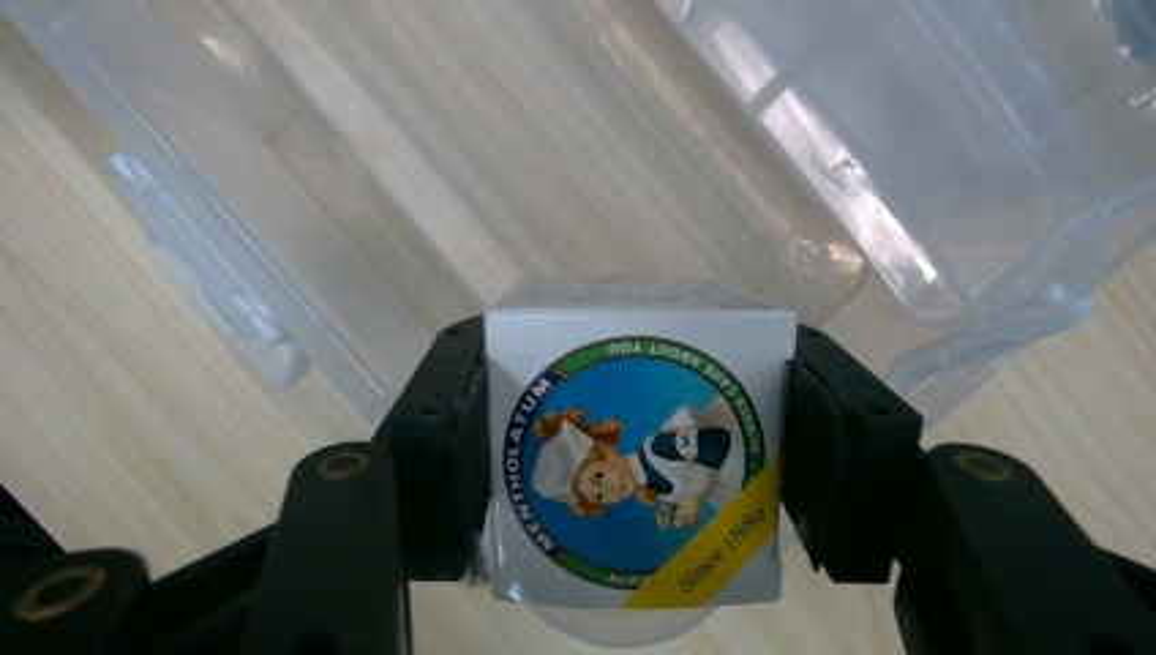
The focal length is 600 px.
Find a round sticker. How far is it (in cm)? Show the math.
Location: (631, 443)
Opposite edges: (531, 540), (710, 360)
Apparent span = √((710 − 531)² + (540 − 360)²) = 254 px
Physical span ≈ 3.5 cm
Depth = focal length × physical span ÷ apparent span = 600 × 3.5 ÷ 254 = 8.3 cm
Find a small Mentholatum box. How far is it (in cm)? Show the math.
Location: (639, 364)
Opposite edges: (492, 443), (778, 443)
Apparent span = 778 − 492 = 286 px
Physical span ≈ 4.0 cm
Depth = focal length × physical span ÷ apparent span = 600 × 4.0 ÷ 286 = 8.4 cm
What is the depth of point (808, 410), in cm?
7.8
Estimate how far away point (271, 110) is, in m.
0.25
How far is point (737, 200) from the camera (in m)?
0.26
